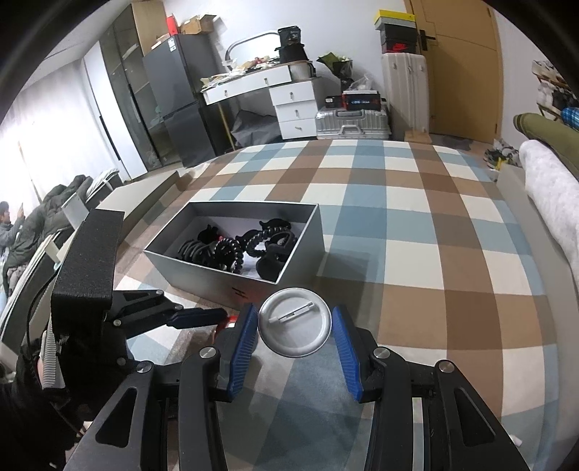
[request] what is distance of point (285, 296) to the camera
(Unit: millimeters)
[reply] 129 millimeters
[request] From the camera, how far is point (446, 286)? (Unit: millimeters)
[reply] 183 millimeters
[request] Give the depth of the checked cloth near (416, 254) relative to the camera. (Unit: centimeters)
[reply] 22.0 centimeters
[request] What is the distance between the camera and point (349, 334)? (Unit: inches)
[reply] 3.5 inches
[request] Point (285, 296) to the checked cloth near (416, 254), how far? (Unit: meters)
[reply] 0.167 meters
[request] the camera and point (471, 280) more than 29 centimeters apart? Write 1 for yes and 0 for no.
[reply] 0
